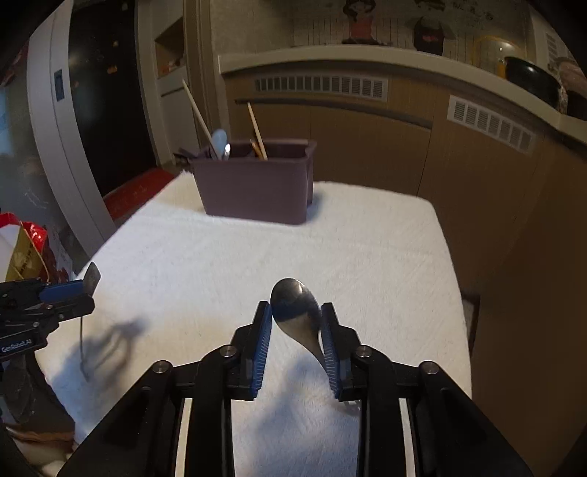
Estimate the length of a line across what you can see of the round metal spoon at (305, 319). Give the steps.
Actual span: about 2.4 cm
Edge pixels: (289, 336), (318, 306)
Apparent span = sqrt((318 - 289)^2 + (336 - 306)^2) = 42 px
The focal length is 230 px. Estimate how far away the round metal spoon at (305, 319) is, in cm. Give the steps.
Distance = focal length * actual span / apparent span = 230 * 2.4 / 42 = 13.1 cm
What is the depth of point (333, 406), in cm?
15.7
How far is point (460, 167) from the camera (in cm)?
51.3
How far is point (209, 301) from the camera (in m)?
0.241
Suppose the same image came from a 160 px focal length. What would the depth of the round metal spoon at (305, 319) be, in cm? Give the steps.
Distance = focal length * actual span / apparent span = 160 * 2.4 / 42 = 9.1 cm
